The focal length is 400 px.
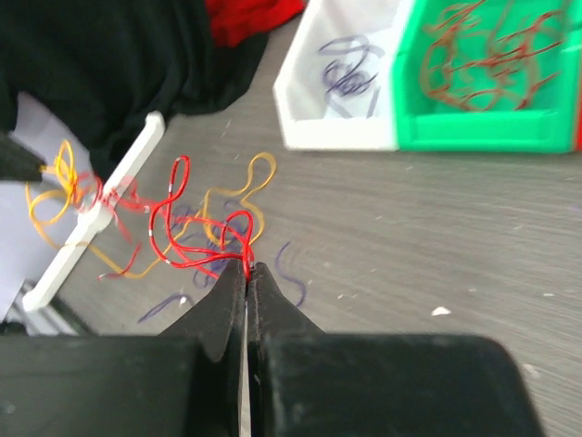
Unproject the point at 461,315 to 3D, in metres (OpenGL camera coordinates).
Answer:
(0.122, -0.070, -0.299)

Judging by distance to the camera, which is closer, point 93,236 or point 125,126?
point 93,236

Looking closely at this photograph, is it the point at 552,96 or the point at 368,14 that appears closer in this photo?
the point at 552,96

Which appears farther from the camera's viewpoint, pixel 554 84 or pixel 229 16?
pixel 229 16

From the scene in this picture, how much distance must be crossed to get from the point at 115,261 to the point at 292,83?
1.179 ft

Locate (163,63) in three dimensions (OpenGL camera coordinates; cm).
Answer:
(-19.1, 23.2, -58.6)

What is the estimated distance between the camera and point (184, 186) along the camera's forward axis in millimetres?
543

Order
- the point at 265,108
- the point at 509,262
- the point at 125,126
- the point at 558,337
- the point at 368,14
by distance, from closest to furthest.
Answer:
the point at 558,337 < the point at 509,262 < the point at 368,14 < the point at 265,108 < the point at 125,126

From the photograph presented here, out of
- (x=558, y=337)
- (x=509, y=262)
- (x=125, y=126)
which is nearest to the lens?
(x=558, y=337)

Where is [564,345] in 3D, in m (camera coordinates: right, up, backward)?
(0.169, -0.079, -0.263)

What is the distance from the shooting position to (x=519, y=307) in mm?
283

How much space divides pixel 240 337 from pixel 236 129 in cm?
48.1

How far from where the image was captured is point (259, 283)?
115mm

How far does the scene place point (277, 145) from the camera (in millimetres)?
479

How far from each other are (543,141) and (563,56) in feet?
0.178

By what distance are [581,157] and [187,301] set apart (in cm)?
38.4

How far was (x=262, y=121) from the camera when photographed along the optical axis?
51.2 cm

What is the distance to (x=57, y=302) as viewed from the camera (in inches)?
23.84

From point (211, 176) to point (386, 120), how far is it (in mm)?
257

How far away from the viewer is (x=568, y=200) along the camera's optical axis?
0.296 m

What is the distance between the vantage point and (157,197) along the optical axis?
0.572m

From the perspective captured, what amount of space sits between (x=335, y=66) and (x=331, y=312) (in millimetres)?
277

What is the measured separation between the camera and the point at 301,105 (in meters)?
0.422
